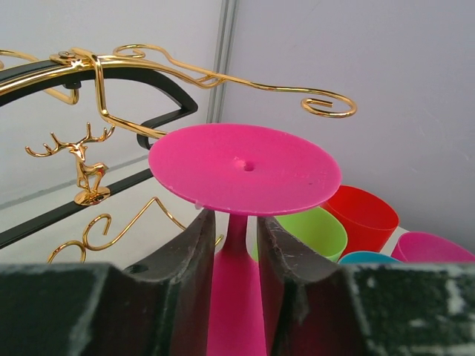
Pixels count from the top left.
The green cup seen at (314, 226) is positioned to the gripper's right.
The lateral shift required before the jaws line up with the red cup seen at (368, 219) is 15.7 centimetres right.
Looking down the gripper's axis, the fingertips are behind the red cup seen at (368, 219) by 10.0 centimetres.
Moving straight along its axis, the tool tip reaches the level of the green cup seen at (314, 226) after 7.3 centimetres.
